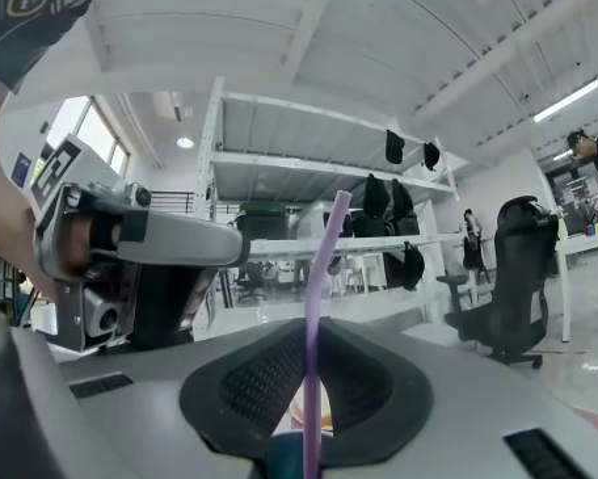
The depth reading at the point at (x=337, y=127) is 4.1 ft.
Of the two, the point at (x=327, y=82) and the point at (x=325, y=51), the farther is the point at (x=327, y=82).
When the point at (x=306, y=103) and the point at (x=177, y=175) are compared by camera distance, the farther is the point at (x=177, y=175).
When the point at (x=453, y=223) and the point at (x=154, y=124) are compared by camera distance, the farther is the point at (x=154, y=124).
